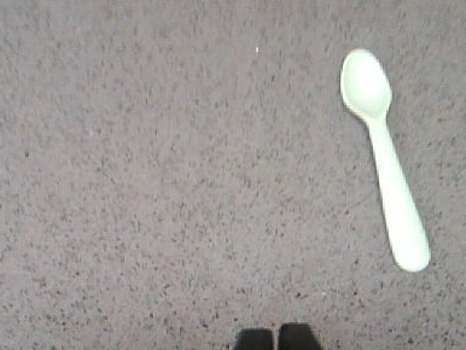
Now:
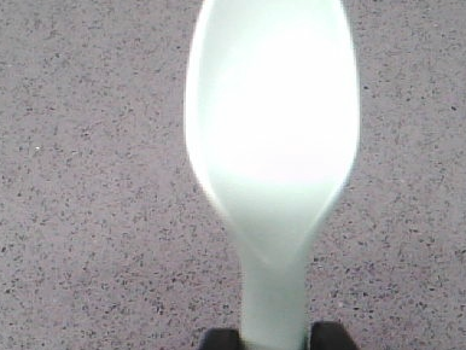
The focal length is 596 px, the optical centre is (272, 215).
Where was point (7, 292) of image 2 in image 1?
[98, 170]
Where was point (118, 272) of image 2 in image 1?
[204, 150]
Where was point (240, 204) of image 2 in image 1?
moved
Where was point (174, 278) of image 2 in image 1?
[259, 154]
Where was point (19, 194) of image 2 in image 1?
[104, 85]
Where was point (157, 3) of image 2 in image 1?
out of view
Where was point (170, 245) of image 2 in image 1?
[253, 126]
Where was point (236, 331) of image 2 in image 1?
on the gripper
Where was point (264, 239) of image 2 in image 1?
moved
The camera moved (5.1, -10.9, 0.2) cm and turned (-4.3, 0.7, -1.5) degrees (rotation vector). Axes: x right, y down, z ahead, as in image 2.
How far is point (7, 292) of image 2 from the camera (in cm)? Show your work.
Match in image 1: (98, 170)
Lens distortion: small
Corrected for the turn = (98, 170) rotated by (4.3, -0.7, 1.5) degrees = (90, 120)
Shift in y = 120 - 292 = -172 px
Pixels from centre = 120 - 215 = -95 px
Depth = (focal length × move down - pixels from centre × move ahead) / shift = (596 × (-10.9) - (-95) × 0.2) / (-172) = (-6496.4 - (-19)) / (-172) = -6477.4 / (-172) = 37.7 cm
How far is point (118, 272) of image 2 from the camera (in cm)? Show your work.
Match in image 1: (204, 150)
Lens distortion: small
Corrected for the turn = (204, 150) rotated by (4.3, -0.7, 1.5) degrees = (198, 102)
Shift in y = 102 - 272 = -170 px
Pixels from centre = 102 - 215 = -113 px
Depth = (focal length × move down - pixels from centre × move ahead) / shift = (596 × (-10.9) - (-113) × 0.2) / (-170) = (-6496.4 - (-22.6)) / (-170) = -6473.8 / (-170) = 38.1 cm
